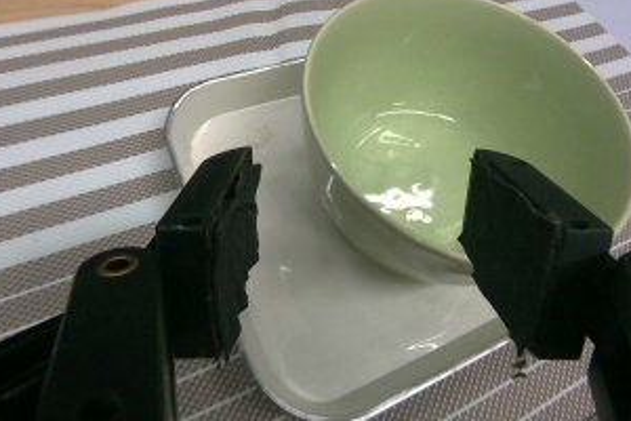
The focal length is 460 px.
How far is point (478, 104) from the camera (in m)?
0.211
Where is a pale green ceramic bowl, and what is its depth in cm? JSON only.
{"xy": [470, 123], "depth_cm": 21.6}
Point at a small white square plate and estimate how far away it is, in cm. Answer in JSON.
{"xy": [221, 127], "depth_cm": 21.6}
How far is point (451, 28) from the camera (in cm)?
19.5
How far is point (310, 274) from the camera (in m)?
0.184
